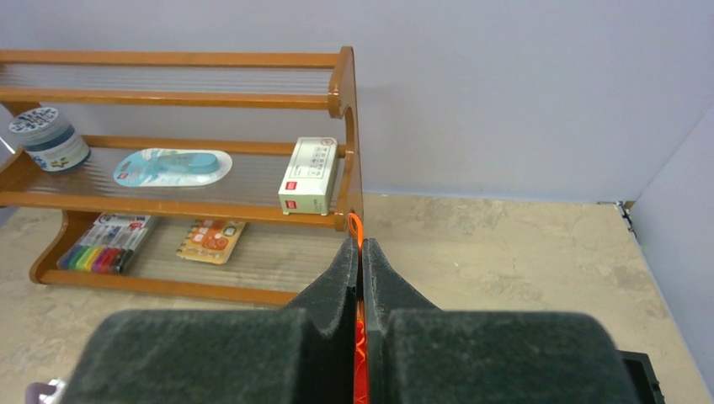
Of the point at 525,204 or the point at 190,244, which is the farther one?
the point at 525,204

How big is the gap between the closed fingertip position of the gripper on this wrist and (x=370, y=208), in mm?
504

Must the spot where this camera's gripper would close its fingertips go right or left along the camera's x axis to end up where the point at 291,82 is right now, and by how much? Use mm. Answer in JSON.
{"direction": "left", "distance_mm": 79}

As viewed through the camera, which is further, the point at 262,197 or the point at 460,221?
the point at 460,221

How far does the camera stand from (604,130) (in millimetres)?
539

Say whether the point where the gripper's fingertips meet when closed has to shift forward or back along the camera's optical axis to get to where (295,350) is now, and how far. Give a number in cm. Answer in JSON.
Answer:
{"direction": "back", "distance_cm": 11.6}

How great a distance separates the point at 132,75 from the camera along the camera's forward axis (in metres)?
0.429

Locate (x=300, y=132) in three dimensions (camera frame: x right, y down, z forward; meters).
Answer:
(-0.096, -0.113, 0.549)

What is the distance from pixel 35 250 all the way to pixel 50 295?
11.8cm

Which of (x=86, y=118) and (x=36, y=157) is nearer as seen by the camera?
(x=36, y=157)

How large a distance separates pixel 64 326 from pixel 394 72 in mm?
598

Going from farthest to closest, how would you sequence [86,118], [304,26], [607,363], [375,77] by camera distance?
[86,118] > [375,77] > [304,26] > [607,363]

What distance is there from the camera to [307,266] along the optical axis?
1.894 ft

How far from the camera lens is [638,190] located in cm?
62.0

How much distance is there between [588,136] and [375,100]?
1.077 ft

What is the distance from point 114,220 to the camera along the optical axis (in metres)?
0.615

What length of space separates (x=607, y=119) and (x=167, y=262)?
0.711 m

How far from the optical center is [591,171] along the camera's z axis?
0.598 m

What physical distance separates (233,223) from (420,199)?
0.327 meters

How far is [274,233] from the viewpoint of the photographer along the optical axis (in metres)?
0.623

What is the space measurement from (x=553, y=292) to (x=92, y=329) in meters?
0.671

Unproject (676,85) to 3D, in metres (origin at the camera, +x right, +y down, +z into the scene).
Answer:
(0.415, -0.163, 0.480)

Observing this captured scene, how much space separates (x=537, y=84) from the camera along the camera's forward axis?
1.632 feet

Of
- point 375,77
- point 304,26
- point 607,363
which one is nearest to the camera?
point 607,363

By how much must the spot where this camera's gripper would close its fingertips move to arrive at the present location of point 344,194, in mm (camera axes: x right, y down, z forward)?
(-21, -32, 290)

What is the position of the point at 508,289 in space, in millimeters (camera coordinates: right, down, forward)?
(214, 120, 538)

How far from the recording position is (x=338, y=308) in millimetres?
78
